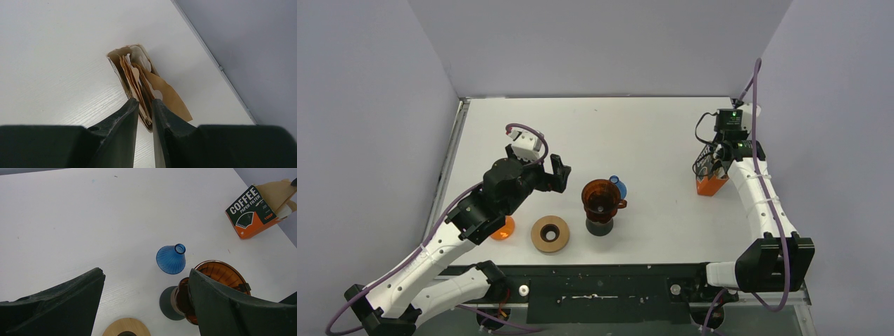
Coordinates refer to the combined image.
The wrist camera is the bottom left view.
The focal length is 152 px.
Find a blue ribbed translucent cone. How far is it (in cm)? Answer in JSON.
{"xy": [171, 259], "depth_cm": 42.4}
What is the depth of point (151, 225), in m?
0.512
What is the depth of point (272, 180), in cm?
64.2
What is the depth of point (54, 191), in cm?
49.2
